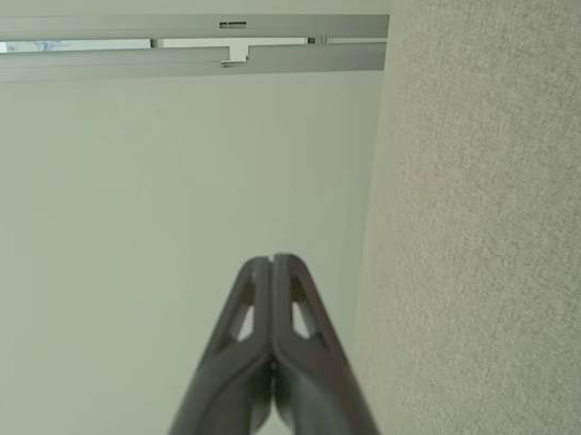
how far away is the spot at pixel <372, 277> from the spot at pixel <184, 38>
Answer in m. No need to be exact. Just the number. 0.44
Check whether the distance from the camera to the spot at pixel <184, 38> exceeds 0.3m. yes
Depth of the spot at pixel <10, 382> from the viewer? Answer in m. No need to be exact. Just the number. 0.98
Depth-wise, the spot at pixel <44, 275> or the spot at pixel <372, 277>: which comes first? spot at pixel <372, 277>
Which is closer: the spot at pixel <451, 355>, the spot at pixel <98, 398>? spot at pixel <451, 355>
Depth estimate for the spot at pixel <436, 38>, please. Answer in m. No need to be exact. Just the number. 0.32
